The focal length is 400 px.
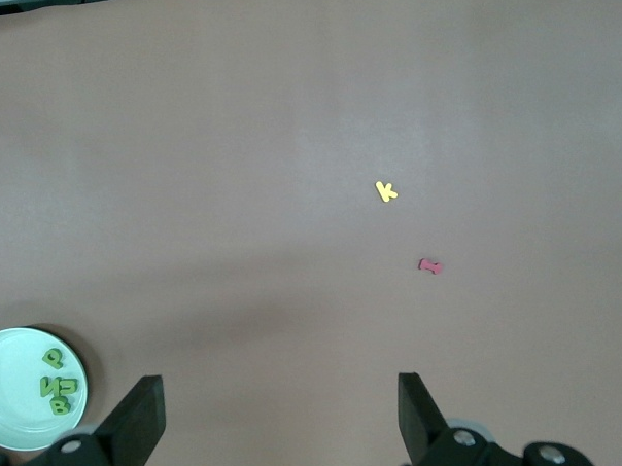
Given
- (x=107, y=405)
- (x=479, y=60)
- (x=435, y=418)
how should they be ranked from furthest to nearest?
1. (x=107, y=405)
2. (x=479, y=60)
3. (x=435, y=418)

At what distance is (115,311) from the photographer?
2.076ft

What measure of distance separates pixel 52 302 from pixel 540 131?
2.673 ft

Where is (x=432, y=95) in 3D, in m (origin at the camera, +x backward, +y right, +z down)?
(-0.607, 0.184, -0.210)

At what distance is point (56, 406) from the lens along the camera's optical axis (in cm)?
62.9

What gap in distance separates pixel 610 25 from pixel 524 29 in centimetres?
12.6

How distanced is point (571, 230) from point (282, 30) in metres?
0.543

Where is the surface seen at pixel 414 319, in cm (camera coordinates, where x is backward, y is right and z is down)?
(-63.1, 16.4, 13.7)

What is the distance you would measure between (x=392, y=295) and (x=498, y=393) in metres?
0.237

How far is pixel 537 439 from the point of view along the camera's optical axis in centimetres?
64.5

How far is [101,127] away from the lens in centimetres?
61.3

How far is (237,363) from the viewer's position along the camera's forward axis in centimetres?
63.8

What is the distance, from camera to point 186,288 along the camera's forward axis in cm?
63.0

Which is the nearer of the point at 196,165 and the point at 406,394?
the point at 406,394

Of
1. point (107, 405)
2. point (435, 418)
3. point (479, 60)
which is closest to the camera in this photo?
point (435, 418)

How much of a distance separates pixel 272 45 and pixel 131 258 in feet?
1.302

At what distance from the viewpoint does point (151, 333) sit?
63.5 cm

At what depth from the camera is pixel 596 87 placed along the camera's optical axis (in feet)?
1.985

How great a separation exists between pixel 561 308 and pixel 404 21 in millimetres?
510

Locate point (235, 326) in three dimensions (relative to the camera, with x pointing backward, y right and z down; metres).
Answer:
(-0.633, -0.121, 0.150)

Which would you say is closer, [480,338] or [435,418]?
[435,418]

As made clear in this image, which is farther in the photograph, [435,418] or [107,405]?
[107,405]

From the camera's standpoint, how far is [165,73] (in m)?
0.607
